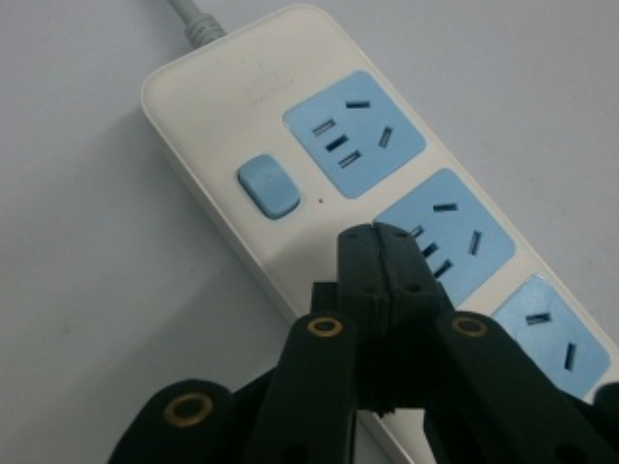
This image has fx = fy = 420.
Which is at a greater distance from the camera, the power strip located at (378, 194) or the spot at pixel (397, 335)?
the power strip located at (378, 194)
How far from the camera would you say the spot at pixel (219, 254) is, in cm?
14.2 centimeters
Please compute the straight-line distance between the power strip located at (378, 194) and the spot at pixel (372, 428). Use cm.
6.5 centimeters
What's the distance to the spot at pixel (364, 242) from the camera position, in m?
0.095 meters
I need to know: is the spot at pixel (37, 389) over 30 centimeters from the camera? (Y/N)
N
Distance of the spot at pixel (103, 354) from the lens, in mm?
130 millimeters
